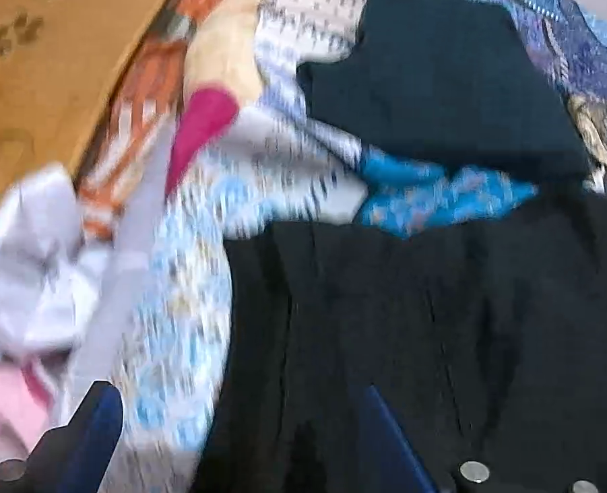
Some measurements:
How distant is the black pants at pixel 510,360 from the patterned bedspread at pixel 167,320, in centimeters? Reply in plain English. The Euclidean distance from the patterned bedspread at pixel 167,320 to the black pants at pixel 510,360 measures 18.2 centimeters.
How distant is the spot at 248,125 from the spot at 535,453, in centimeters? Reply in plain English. The Euclidean distance from the spot at 535,453 to the spot at 248,125 measures 23.4 centimeters.
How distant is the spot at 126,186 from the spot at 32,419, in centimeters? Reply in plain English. The Euclidean distance from the spot at 32,419 to the spot at 126,186 measures 20.8 centimeters.
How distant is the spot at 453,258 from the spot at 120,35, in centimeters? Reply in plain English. The Euclidean distance from the spot at 120,35 to the spot at 453,258 measures 37.9 centimeters.
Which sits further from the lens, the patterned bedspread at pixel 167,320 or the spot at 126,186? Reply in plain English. Comparing the spot at 126,186 with the patterned bedspread at pixel 167,320, the object at greater depth is the spot at 126,186.
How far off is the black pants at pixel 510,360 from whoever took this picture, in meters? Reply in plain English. The estimated depth of the black pants at pixel 510,360 from the camera is 0.196 meters.
